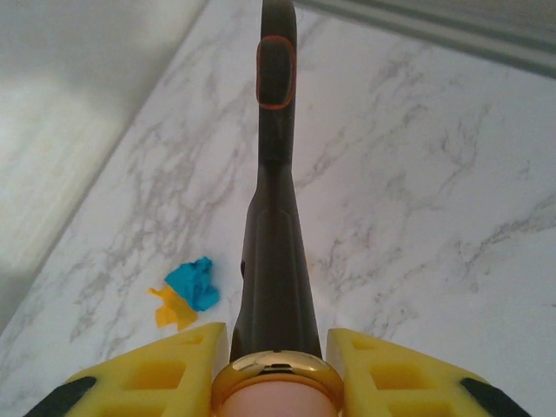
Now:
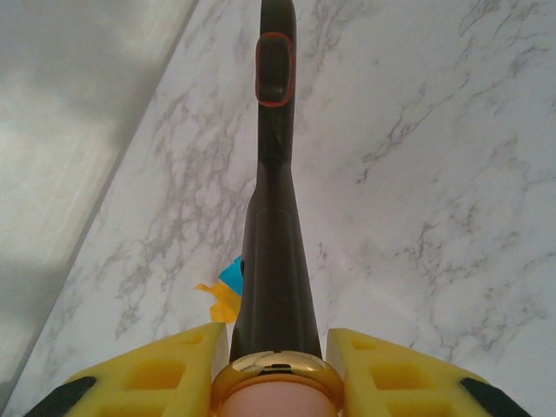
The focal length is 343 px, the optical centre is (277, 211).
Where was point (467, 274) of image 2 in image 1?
[363, 282]
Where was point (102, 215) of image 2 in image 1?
[73, 226]
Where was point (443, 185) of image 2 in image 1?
[351, 208]
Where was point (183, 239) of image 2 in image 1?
[142, 249]
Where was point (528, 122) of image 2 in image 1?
[413, 162]
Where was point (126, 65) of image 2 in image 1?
[110, 95]
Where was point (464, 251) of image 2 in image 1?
[362, 263]
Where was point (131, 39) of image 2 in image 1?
[117, 74]
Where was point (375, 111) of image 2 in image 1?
[306, 147]
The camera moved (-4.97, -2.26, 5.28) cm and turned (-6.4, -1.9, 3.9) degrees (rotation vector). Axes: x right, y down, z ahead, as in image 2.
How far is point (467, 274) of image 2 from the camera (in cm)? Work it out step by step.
Same point in image 1: (363, 282)
Lens distortion: small
Corrected for the turn = (363, 282) rotated by (6.4, 1.9, -3.9) degrees = (377, 237)
Disparity in x = 377 - 467 = -90 px
Pixels from centre = 377 - 277 = 100 px
Depth = (focal length * move right - pixels from centre * move ahead) / disparity = (343 * (-4.97) - 100 * 5.28) / (-90) = (-1704.71 - 528) / (-90) = -2232.71 / (-90) = 24.8 cm
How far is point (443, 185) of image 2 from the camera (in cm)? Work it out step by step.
Same point in image 1: (351, 208)
Lens distortion: small
Corrected for the turn = (351, 208) rotated by (6.4, 1.9, -3.9) degrees = (362, 164)
Disparity in x = 362 - 443 = -81 px
Pixels from centre = 362 - 277 = 85 px
Depth = (focal length * move right - pixels from centre * move ahead) / disparity = (343 * (-4.97) - 85 * 5.28) / (-81) = (-1704.71 - 448.8) / (-81) = -2153.51 / (-81) = 26.6 cm
